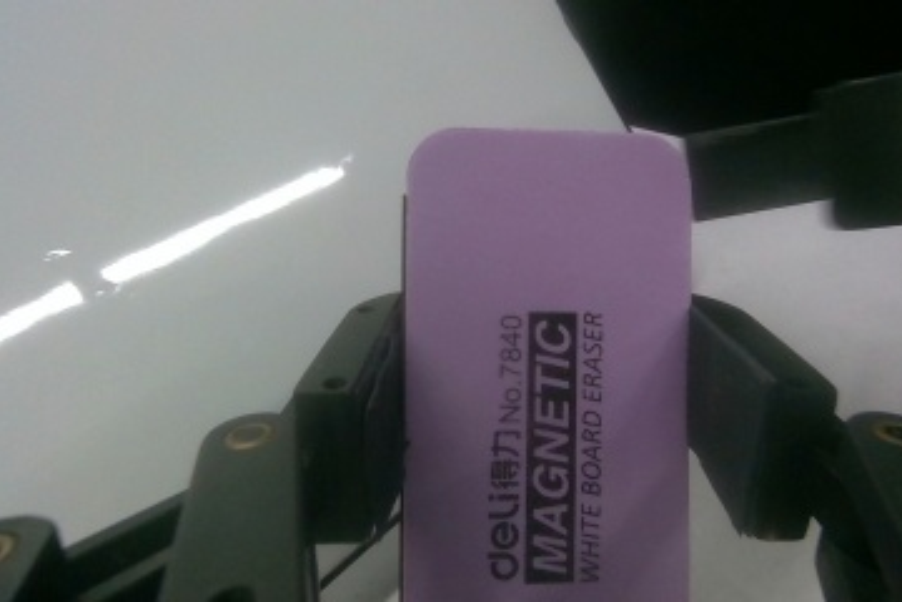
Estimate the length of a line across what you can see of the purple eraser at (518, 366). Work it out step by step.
True span ≈ 4.3 cm
Edge pixels: (408, 365), (686, 368)
Span in the image = √((686 − 408)² + (368 − 365)²) = 278 px
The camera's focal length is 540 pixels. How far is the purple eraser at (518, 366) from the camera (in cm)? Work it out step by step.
Distance from the camera = focal length × true span ÷ span in the image = 540 × 4.3 ÷ 278 = 8.4 cm
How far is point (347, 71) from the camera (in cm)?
21.8
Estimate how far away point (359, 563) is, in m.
0.20
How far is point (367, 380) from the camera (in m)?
0.07
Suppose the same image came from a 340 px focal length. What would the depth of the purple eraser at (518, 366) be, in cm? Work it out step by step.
Distance from the camera = focal length × true span ÷ span in the image = 340 × 4.3 ÷ 278 = 5.3 cm
